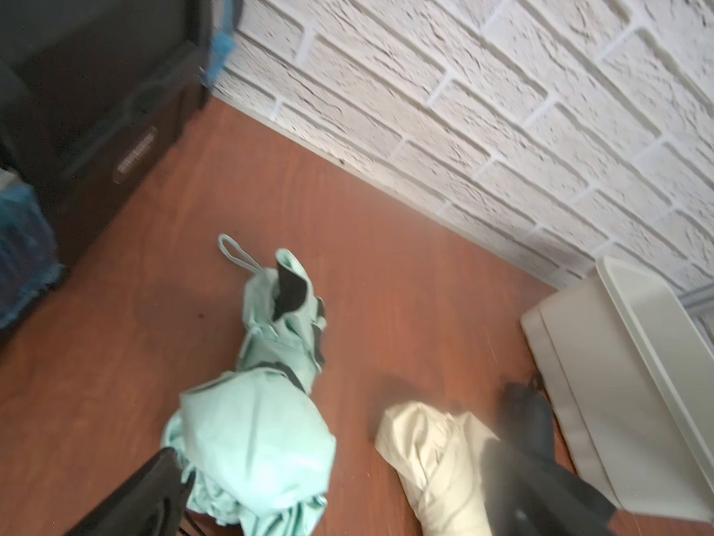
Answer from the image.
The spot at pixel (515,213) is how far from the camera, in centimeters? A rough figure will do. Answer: Roughly 59 centimeters
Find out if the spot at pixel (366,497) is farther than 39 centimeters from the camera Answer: No
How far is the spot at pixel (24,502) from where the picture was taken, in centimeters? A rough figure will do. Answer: Roughly 17 centimeters
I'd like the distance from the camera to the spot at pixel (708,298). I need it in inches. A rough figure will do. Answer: Roughly 28 inches
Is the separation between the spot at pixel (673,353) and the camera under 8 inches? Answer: No
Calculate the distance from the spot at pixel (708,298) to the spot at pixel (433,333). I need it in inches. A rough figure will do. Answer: Roughly 27 inches
